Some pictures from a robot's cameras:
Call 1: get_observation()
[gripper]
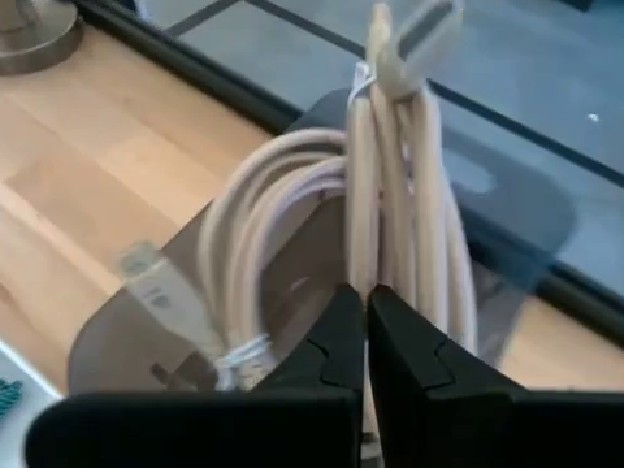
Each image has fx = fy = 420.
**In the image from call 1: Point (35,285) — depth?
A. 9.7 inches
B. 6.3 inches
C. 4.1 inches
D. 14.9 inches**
A

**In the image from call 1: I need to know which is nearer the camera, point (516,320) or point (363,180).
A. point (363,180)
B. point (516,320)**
A

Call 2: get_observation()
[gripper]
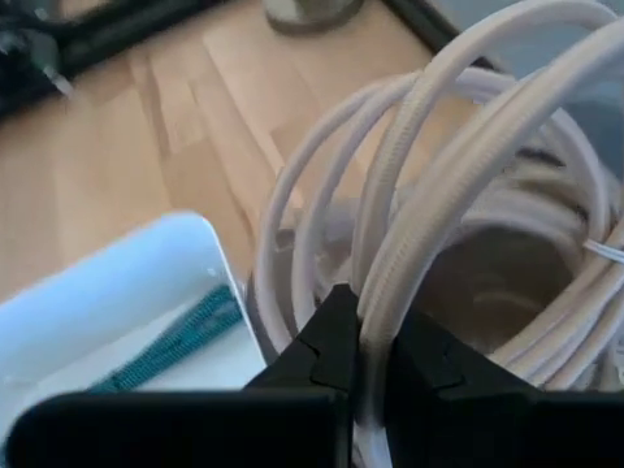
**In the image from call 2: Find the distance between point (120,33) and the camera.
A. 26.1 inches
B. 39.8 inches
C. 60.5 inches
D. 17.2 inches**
D

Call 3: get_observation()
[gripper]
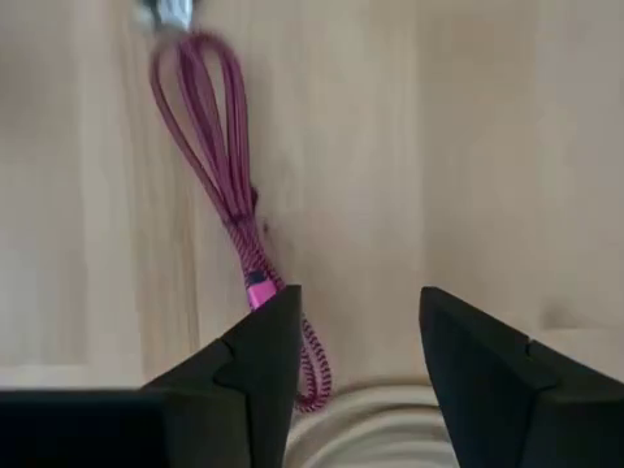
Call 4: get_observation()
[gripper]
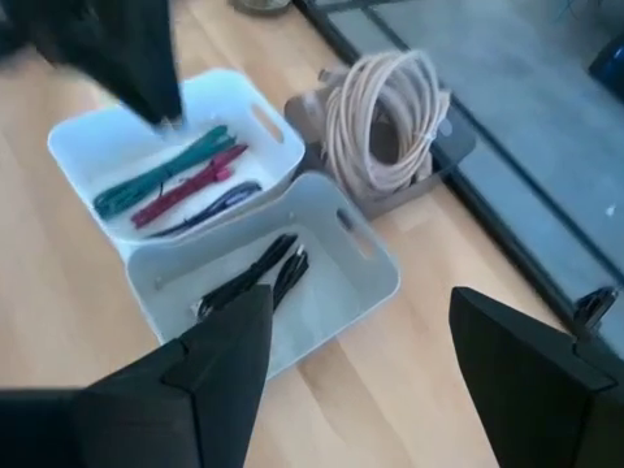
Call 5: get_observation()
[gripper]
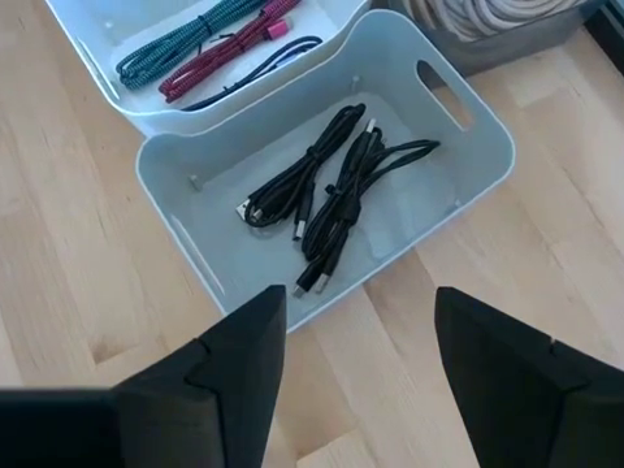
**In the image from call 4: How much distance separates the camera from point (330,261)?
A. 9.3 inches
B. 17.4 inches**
B

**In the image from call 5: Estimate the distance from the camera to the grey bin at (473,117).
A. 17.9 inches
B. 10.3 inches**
B

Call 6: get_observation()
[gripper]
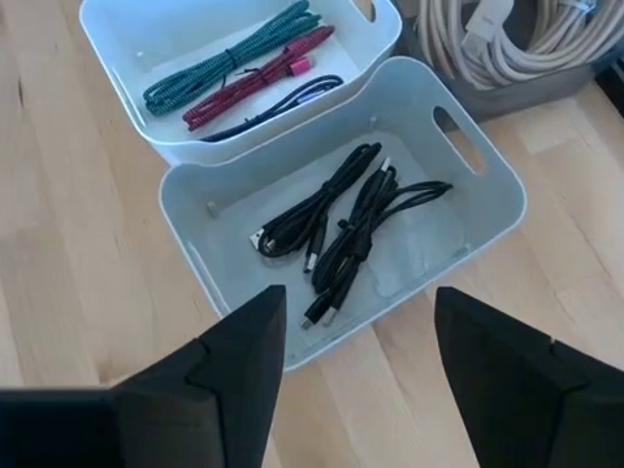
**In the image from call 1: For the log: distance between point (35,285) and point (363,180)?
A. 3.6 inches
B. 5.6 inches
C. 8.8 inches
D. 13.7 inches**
C

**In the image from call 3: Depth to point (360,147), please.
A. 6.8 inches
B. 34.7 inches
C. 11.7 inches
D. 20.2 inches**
A

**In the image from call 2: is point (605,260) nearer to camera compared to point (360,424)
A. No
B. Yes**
A

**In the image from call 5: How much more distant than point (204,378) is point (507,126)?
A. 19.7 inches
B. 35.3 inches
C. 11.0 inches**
C

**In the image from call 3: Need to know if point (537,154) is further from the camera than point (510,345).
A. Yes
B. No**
A

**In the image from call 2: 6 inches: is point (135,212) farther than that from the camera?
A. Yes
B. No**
A

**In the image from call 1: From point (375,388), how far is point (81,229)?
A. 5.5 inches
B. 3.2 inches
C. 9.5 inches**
C

